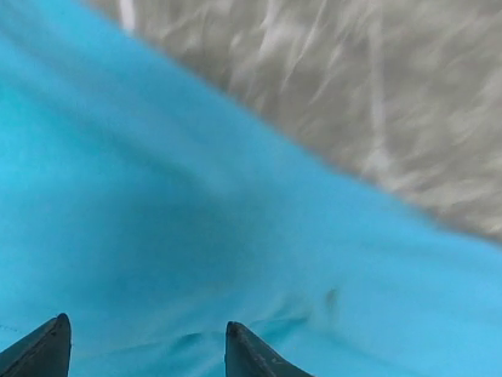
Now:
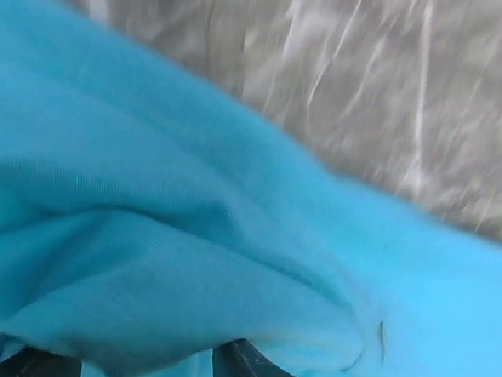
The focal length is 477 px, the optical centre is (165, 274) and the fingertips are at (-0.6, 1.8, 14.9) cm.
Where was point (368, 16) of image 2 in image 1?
[325, 29]
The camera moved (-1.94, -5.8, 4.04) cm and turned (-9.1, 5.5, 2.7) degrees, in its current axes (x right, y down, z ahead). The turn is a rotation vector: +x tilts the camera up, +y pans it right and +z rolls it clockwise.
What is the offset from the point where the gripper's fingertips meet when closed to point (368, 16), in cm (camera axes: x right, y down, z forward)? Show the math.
Same point in image 1: (325, 29)
Lens distortion: small
Corrected for the turn = (325, 29) rotated by (9.1, -5.5, -2.7) degrees = (275, -75)
Parallax in x = 275 - 368 = -93 px
Pixels from centre = 275 - 165 = 110 px
Depth = (focal length * move right - pixels from centre * move ahead) / parallax = (477 * (-1.94) - 110 * 4.04) / (-93) = (-925.38 - 444.4) / (-93) = -1369.78 / (-93) = 14.7 cm
Right of the camera: about 6.3 cm
Down from the camera: about -8.1 cm
From the fingertips = (right, down, depth) - fingertips = (6.3, -8.1, 14.7) - (-0.6, 1.8, 14.9) = (6.9, -9.9, -0.2) cm
Is that point where the fingertips would close? no
